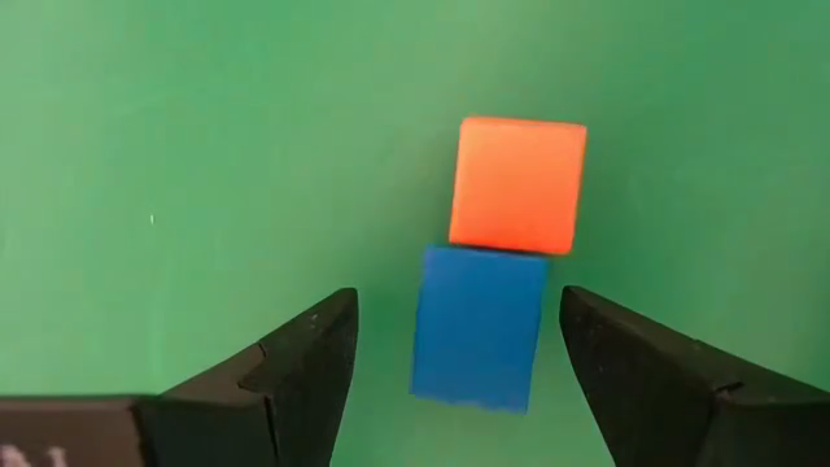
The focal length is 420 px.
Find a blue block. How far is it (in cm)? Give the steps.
Location: (483, 287)
Edge pixels: (416, 319), (537, 335)
Apparent size = sqrt((537 - 416)^2 + (335 - 319)^2) = 122 px
Real size: about 3.1 cm
Distance from the camera = focal length * real size / apparent size = 420 * 3.1 / 122 = 10.7 cm
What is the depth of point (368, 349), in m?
0.120
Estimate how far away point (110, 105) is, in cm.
12.1
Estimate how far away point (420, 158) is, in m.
0.113
